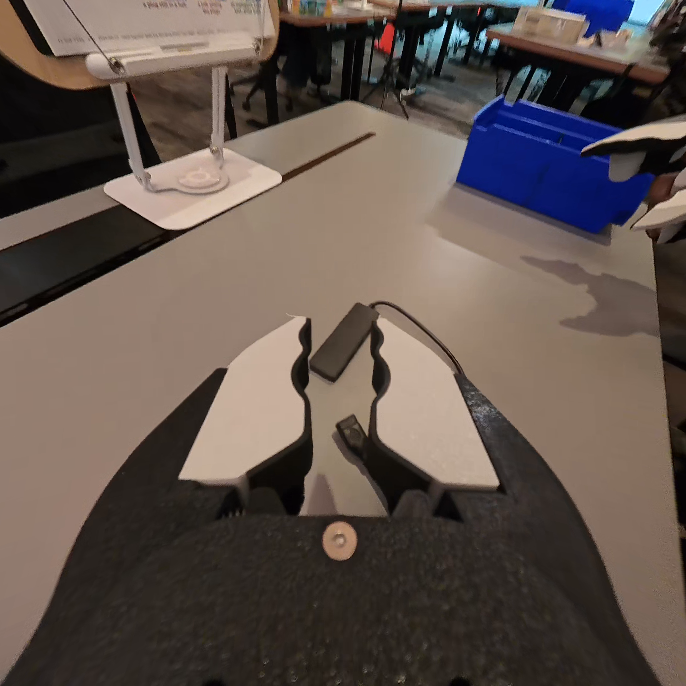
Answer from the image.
Please tell me the depth of the bench seen at (185,297) as seen from the camera. (Unit: centimetres) 31.6
For this image, is the hub seen at (343,343) less than 16 centimetres away from the camera? Write 1 for yes and 0 for no. 0
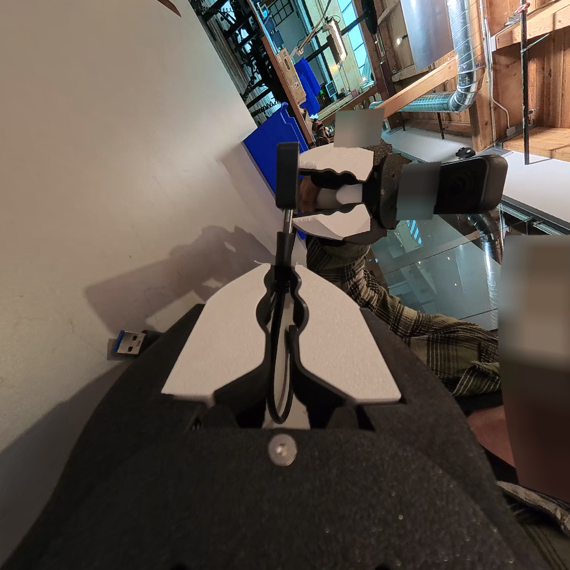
Please tell me the depth of pixel (548,85) as seen from the camera. (Unit: centimetres) 276.1
For this image, is pixel (375,263) less than 200 centimetres away from the camera? Write 1 for yes and 0 for no. 0
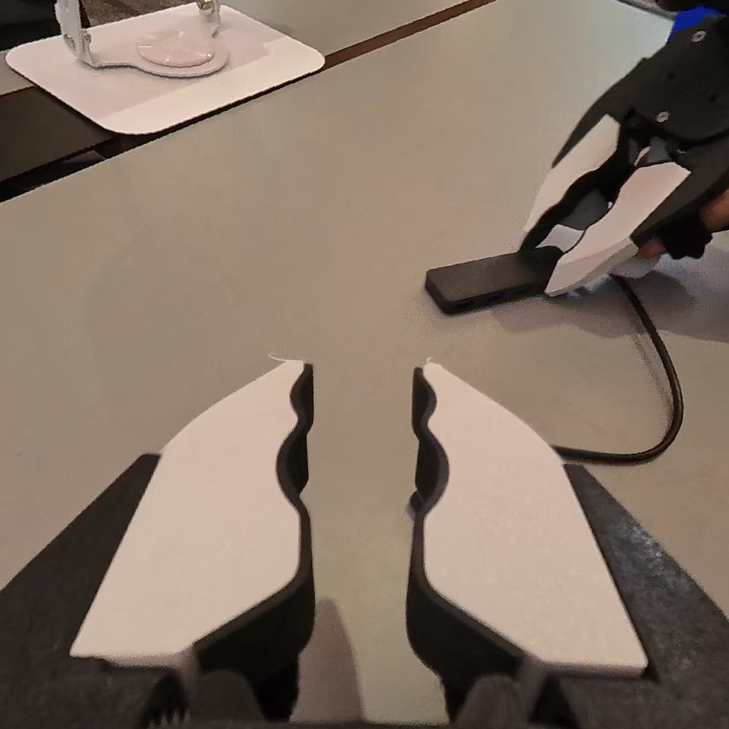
Please tell me the depth of the white stand seen at (161,61) as seen from the camera. (Unit: centimetres) 45.0
For this image, is the hub seen at (478,274) less than 65 centimetres away from the camera? Write 1 for yes and 0 for no. 1
